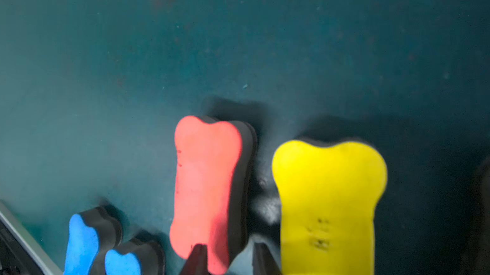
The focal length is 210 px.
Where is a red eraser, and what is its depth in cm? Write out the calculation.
Position in the image: (214, 146)
Edges: (174, 192), (246, 199)
Span in pixels = √((246 - 174)² + (199 - 192)²) = 72 px
Actual span ≈ 3.7 cm
Depth = focal length × actual span / span in pixels = 210 × 3.7 / 72 = 10.8 cm
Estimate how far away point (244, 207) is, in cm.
11.0
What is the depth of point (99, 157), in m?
0.18
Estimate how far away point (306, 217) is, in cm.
7.9
